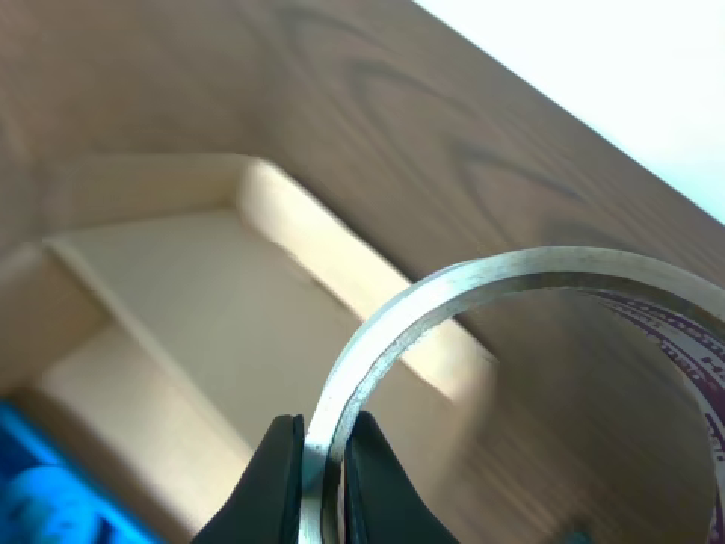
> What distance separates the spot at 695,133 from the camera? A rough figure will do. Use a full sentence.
Seen from the camera, the spot at 695,133 lies at a depth of 425 mm.
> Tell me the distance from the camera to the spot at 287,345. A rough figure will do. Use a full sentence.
The depth of the spot at 287,345 is 309 mm.
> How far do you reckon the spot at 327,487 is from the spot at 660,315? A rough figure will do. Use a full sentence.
The actual distance between the spot at 327,487 and the spot at 660,315 is close to 70 mm.
